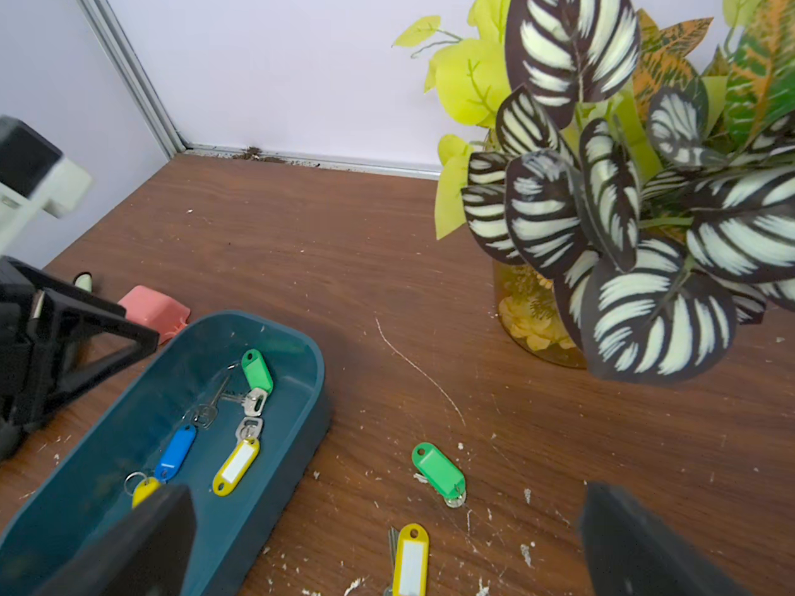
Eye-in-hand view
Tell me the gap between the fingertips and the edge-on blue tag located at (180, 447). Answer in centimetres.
around 35.9 centimetres
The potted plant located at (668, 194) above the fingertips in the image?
yes
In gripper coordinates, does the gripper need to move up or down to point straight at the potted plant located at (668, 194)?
up
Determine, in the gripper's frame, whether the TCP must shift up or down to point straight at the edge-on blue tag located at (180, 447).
down
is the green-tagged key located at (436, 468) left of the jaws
no
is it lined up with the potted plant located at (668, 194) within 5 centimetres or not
no
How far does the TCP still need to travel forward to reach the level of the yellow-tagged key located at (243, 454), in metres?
around 0.204 metres
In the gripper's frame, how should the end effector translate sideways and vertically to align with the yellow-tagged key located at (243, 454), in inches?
4.6 inches left, then 8.5 inches down
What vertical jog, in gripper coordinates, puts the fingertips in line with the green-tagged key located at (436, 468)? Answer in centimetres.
19.6 centimetres down
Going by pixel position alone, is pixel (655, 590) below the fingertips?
yes
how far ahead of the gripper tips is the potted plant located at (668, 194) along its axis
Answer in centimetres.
around 11.1 centimetres
